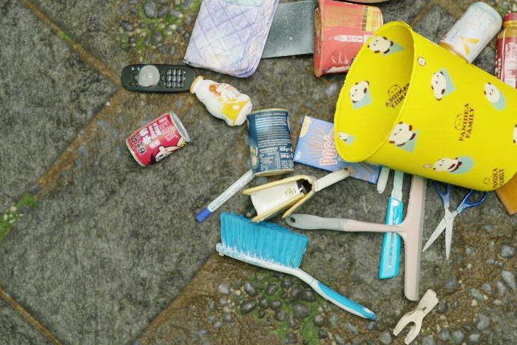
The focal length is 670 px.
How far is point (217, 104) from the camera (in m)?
1.157
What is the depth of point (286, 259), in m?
1.147
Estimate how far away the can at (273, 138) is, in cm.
117.5
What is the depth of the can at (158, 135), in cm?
118.4
